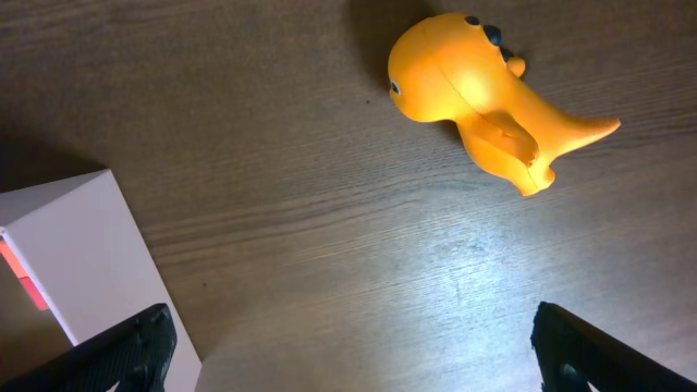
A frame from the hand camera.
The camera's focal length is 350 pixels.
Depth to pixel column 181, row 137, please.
24.9 cm.

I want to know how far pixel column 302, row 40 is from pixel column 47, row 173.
20.0 cm.

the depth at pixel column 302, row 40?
24.1 cm.

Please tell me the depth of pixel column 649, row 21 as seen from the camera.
27.2 cm.

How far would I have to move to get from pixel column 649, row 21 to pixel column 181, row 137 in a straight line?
36.5 cm.

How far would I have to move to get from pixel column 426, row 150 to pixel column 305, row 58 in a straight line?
11.5 cm.

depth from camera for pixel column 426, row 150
28.0 cm.

